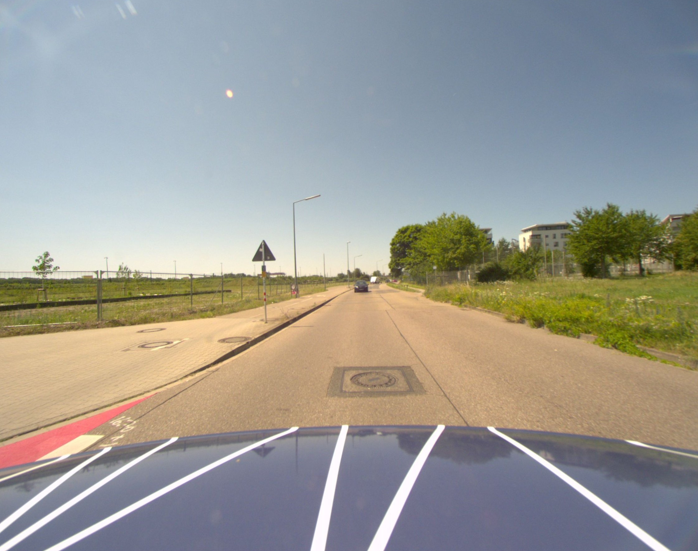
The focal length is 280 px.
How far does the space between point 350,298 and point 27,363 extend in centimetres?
1998

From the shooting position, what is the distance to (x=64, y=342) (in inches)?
317

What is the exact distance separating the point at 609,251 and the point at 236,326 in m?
43.0

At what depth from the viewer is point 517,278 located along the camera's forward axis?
26636 mm

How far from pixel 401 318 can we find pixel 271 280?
1829 cm

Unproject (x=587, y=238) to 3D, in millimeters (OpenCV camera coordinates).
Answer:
(29297, -4515, 35478)

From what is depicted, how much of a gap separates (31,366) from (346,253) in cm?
4784

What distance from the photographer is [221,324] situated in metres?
10.7

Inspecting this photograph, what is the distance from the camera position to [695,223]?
39.3 meters

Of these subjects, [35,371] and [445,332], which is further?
[445,332]

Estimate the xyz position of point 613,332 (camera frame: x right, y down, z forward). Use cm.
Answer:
(567, 123, 613)

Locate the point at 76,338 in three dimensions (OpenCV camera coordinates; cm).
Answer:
(-840, 194, 859)

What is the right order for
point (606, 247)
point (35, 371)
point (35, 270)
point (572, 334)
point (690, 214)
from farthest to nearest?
point (690, 214) → point (606, 247) → point (35, 270) → point (572, 334) → point (35, 371)

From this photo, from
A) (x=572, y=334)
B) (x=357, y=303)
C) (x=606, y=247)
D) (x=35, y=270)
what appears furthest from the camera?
(x=606, y=247)

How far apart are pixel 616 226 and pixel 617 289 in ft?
62.7

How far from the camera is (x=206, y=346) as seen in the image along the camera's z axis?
6.90 meters

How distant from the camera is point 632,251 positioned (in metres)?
37.7

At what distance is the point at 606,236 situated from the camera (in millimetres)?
32337

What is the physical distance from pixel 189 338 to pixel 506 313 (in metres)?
10.6

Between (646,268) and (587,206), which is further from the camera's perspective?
(646,268)

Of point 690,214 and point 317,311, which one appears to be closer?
point 317,311

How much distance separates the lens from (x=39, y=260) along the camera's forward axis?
103 feet

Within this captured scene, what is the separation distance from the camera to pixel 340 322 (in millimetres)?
11148
